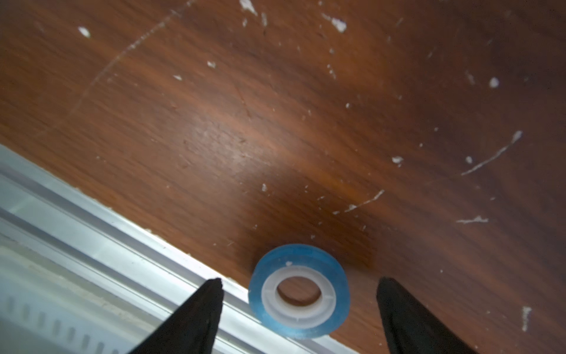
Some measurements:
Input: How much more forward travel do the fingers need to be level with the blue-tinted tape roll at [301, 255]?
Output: 1.2 cm
